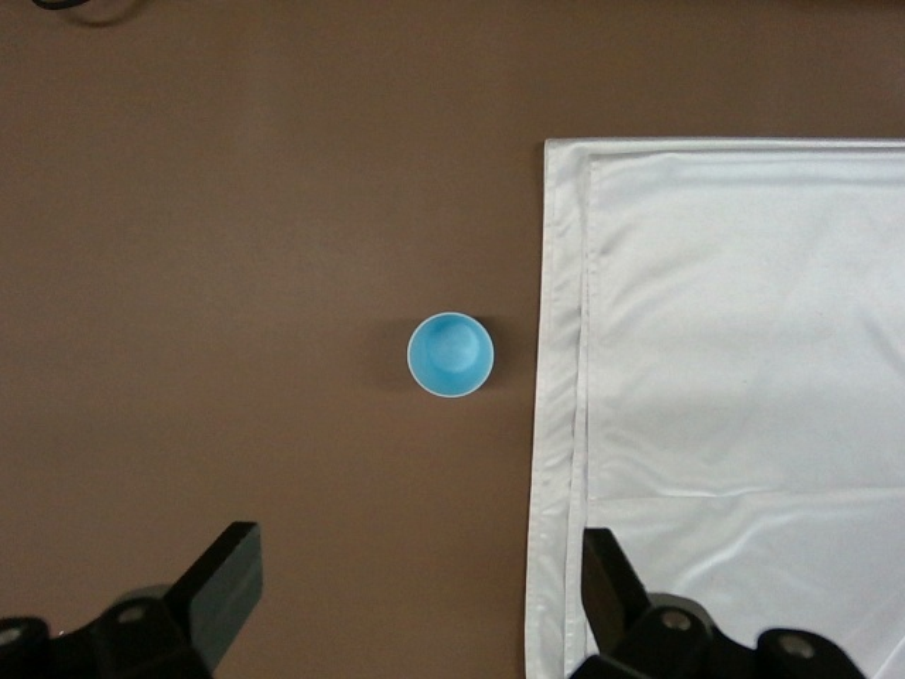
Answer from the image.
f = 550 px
The fingertips would draw level with the blue cup after a forward move of 41 cm.
The gripper, to aim squarely at the blue cup, must move in the image up.
